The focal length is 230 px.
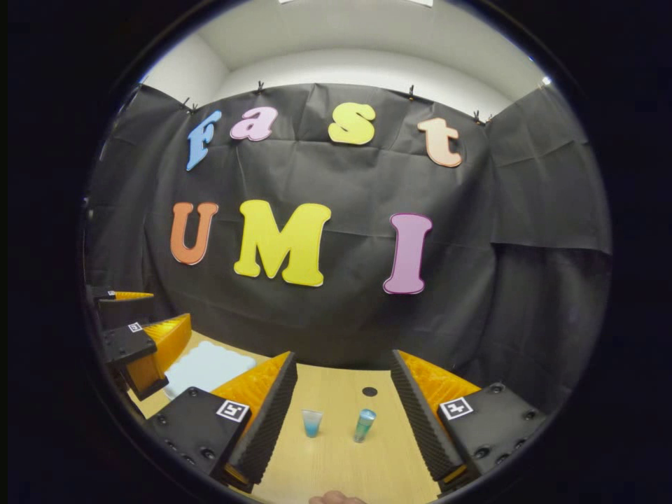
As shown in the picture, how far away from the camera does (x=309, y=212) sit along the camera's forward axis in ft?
2.736

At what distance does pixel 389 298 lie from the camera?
832 mm

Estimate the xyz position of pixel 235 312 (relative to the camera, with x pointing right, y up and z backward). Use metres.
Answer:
(-0.421, -0.276, -0.862)

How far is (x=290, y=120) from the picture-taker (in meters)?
0.855

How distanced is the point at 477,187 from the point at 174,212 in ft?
4.668

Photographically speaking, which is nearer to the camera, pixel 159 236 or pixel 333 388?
pixel 333 388

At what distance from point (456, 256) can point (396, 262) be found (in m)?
0.274

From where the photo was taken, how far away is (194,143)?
91.6 cm

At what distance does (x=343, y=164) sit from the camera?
0.848 m

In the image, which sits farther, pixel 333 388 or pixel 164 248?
pixel 164 248

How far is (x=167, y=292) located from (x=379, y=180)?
1159 millimetres

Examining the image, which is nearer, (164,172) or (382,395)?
(382,395)

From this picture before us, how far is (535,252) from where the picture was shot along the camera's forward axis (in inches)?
26.12

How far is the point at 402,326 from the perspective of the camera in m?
0.838

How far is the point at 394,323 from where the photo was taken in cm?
83.6

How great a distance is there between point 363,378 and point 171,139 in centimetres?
173.2

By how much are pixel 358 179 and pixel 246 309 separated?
732 millimetres

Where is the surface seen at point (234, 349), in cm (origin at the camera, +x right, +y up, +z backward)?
(-43.6, -45.9, -82.7)

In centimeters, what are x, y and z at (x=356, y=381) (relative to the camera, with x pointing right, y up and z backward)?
(8.0, -56.5, -75.5)

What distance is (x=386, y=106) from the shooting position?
0.844 m

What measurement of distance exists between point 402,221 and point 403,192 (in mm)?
139
